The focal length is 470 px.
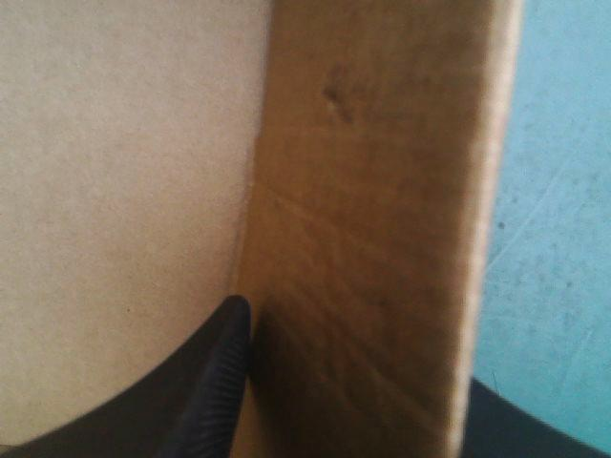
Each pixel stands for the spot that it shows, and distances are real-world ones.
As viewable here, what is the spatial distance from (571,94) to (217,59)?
4.37 inches

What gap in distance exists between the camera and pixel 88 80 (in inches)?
5.80

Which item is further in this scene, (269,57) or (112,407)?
(269,57)

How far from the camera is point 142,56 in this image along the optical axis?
0.146 metres

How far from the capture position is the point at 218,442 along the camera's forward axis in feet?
0.289

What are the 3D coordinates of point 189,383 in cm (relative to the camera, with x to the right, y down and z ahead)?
(-1.9, 2.9, 7.9)

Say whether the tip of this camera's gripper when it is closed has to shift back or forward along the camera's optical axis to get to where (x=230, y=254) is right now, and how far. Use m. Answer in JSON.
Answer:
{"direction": "forward", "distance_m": 0.033}

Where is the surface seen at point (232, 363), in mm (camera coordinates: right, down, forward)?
(-15, 33, 99)

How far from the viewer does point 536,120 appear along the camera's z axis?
0.493 feet

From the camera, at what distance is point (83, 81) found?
14.7 centimetres

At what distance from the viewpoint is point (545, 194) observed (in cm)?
15.4

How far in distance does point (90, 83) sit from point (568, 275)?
166 mm

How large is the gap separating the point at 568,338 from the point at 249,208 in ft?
0.378

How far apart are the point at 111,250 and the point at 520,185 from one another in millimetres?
135

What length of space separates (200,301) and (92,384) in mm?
47

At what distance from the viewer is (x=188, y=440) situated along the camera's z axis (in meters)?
0.065

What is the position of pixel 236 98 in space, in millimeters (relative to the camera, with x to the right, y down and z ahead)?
(-21, -34, 148)

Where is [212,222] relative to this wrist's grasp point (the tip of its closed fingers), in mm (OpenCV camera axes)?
(-31, -27, 31)

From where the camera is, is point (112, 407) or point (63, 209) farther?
point (63, 209)

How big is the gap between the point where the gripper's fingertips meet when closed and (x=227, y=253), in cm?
4.5

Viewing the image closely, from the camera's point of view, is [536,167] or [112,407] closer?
[112,407]

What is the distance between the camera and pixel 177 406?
0.235ft

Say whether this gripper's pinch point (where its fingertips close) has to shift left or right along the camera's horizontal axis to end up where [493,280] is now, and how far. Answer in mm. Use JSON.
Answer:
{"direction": "right", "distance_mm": 61}

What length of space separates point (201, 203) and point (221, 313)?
5.5cm

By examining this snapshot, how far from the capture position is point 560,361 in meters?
0.161
